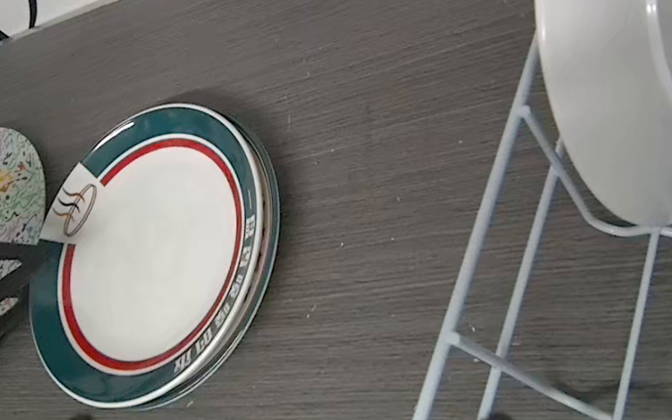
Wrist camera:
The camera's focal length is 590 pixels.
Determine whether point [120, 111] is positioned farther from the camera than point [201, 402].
yep
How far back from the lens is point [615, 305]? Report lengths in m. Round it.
About 0.30 m.
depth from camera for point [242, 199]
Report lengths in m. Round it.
Looks like 0.39 m.
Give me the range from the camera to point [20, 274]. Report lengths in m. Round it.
Roughly 0.40 m from the viewpoint.
